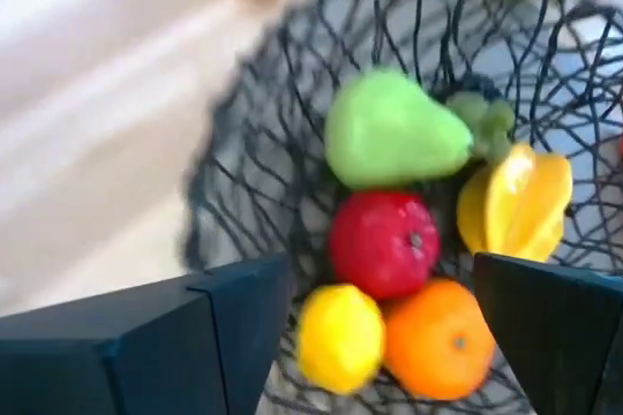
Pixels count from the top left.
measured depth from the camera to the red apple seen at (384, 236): 21.7 centimeters
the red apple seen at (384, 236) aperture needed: 6.8 centimeters
